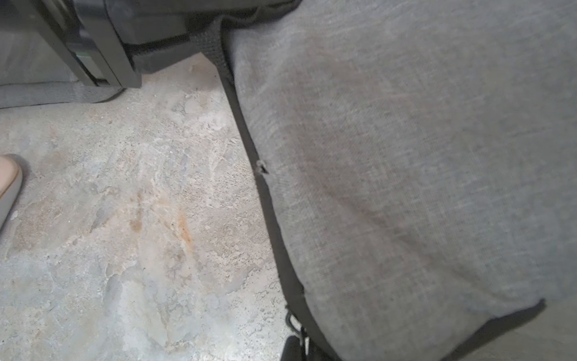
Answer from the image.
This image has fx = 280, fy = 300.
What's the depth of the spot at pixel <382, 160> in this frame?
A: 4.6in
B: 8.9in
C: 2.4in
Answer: A
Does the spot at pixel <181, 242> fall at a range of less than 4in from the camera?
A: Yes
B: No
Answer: B
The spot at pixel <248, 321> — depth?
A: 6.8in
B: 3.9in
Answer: A
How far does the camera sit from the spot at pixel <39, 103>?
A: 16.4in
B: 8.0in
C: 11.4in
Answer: C
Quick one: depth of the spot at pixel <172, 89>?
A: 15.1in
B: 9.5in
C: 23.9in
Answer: B
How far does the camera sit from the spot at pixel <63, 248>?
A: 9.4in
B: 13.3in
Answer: A
